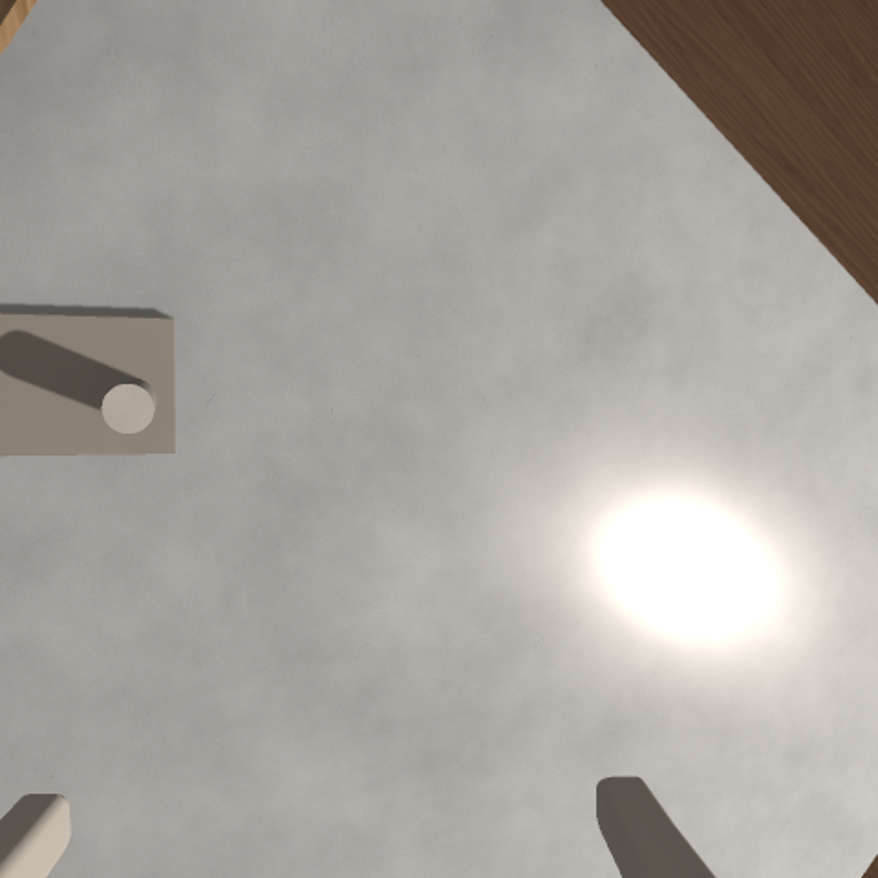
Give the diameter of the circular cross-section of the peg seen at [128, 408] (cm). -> 1.7
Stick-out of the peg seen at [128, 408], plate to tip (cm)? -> 3.9
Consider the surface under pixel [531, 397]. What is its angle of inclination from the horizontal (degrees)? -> 0
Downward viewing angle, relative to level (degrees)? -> 70
